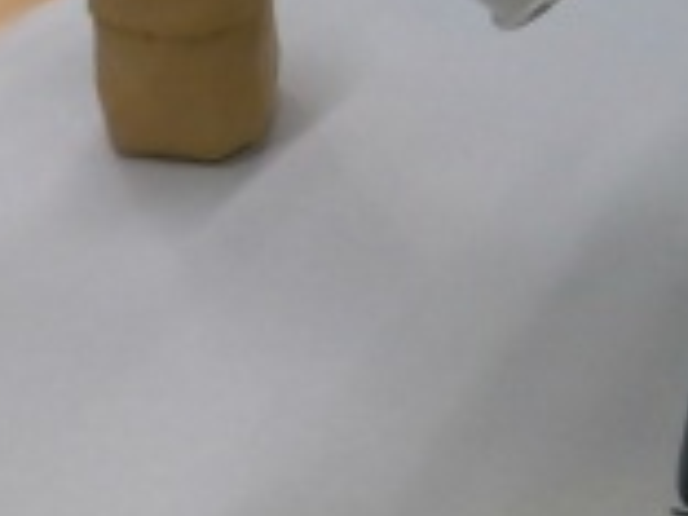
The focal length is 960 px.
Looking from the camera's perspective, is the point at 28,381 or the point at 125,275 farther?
the point at 125,275

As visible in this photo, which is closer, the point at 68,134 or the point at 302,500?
the point at 302,500

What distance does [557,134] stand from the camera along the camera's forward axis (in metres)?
0.389

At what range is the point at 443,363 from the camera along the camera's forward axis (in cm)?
29.3

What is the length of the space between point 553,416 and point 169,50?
17.2 centimetres

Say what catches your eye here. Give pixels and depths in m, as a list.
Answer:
- small tan pot [187, 50]: 0.331 m

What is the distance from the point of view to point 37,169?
36.1 centimetres

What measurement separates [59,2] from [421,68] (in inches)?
7.40

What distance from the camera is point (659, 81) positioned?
420 millimetres

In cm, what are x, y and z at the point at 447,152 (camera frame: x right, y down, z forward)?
(3.6, -4.0, 37.7)

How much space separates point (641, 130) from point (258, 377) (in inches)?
7.53

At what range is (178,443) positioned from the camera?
0.264 meters

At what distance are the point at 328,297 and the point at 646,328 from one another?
0.308 ft

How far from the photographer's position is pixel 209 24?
12.81 inches

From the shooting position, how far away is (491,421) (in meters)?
0.278

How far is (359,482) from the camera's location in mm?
258

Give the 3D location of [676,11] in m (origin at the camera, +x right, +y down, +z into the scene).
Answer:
(0.143, -0.110, 0.467)
